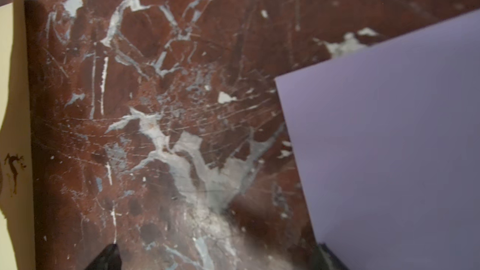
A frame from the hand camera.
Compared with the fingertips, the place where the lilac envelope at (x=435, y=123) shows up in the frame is higher.
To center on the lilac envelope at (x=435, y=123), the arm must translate right.
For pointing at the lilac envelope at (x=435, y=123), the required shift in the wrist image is up.
